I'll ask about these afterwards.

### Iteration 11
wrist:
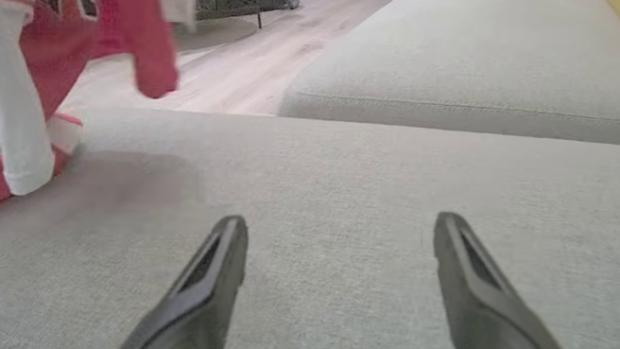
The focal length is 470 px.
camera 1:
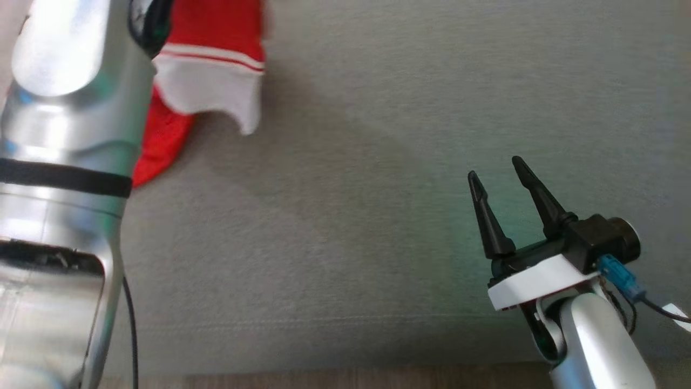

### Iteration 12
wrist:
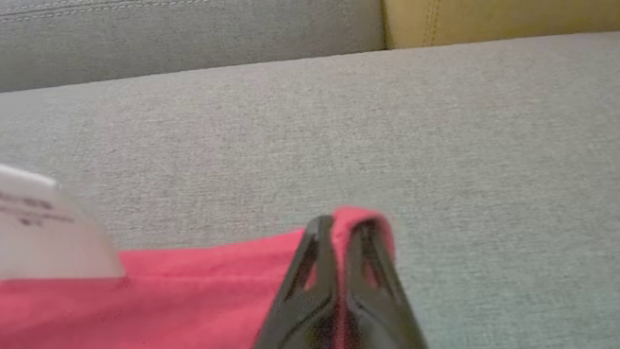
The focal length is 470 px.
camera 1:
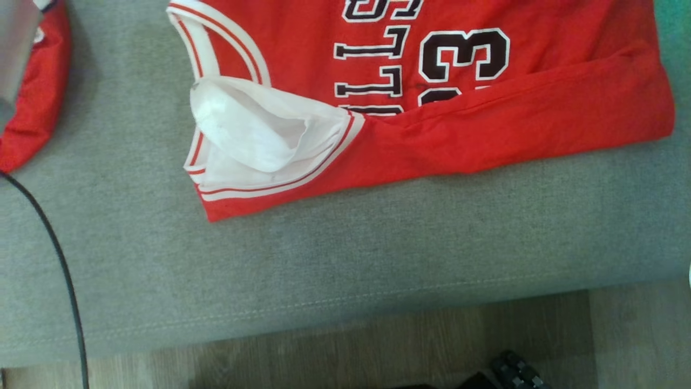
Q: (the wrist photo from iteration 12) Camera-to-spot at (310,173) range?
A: 22.3 centimeters
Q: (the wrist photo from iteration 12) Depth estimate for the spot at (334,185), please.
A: 21.6 centimeters
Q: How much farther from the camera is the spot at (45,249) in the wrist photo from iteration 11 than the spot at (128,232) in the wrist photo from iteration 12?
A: 10.1 centimeters
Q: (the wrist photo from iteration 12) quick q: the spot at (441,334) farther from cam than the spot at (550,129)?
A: no
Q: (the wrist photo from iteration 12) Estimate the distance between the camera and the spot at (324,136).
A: 23.9 centimeters
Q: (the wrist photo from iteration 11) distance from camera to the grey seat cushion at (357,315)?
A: 23.5 centimeters
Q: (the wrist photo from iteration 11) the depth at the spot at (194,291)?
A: 8.5 centimeters
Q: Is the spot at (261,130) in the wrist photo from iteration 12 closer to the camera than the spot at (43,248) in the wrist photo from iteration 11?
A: yes
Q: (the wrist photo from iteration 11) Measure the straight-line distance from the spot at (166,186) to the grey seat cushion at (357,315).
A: 20.0 centimeters
